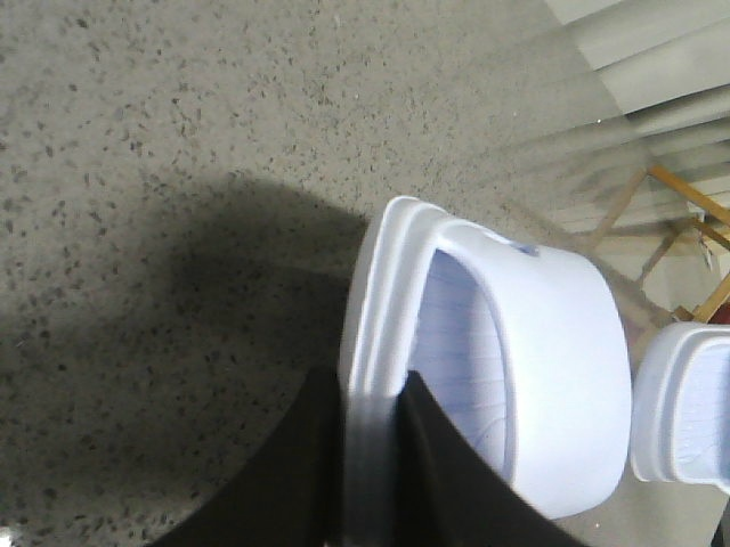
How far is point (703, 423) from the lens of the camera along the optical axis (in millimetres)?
322

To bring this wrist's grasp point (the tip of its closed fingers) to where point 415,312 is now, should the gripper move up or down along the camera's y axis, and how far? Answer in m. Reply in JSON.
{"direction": "up", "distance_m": 0.021}

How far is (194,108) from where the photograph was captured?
0.182m

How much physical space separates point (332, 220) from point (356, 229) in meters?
0.016

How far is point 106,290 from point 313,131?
11.1 cm

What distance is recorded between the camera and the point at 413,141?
0.299 m

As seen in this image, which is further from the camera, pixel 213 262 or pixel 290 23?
pixel 290 23

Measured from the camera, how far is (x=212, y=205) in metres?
0.182

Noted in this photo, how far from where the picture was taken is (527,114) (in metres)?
0.467

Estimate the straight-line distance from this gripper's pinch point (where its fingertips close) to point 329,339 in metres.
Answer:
0.103

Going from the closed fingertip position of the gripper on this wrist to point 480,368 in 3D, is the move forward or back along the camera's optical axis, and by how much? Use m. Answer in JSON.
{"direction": "forward", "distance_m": 0.047}

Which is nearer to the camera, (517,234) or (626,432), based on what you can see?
(626,432)

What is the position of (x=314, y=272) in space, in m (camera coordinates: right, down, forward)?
(-0.020, 0.008, 0.217)

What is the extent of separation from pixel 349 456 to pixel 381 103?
0.697 ft

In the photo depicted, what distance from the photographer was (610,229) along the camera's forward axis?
652mm

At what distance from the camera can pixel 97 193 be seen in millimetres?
151

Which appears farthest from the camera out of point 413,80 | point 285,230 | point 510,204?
point 510,204

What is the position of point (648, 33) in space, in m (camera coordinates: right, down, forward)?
(0.317, -0.244, 0.637)

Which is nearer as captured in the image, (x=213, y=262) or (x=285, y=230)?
(x=213, y=262)

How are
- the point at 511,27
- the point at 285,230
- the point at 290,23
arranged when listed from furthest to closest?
the point at 511,27 > the point at 290,23 > the point at 285,230

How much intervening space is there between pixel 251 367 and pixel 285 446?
0.106m

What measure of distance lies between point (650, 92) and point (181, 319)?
77.8cm

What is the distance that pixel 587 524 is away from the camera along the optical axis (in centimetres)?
43.3

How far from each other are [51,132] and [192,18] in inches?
2.66

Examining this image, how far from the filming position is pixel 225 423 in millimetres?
173

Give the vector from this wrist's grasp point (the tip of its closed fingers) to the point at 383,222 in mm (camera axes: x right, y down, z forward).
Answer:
(5, -40, 13)

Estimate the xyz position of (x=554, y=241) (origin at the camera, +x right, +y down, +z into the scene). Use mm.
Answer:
(161, -9, 479)
